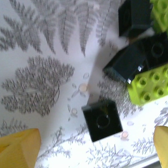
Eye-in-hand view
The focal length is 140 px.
Work out how far point 116,147 is from the camera's viewpoint. No need to be exact.
15 cm
Range to point 136,14? No need to be exact.
12 cm
Estimate depth: the small black lego @ 102,120. No need to be exact.
13 cm
Find the depth of point 60,133. No need to be exact.
14 cm
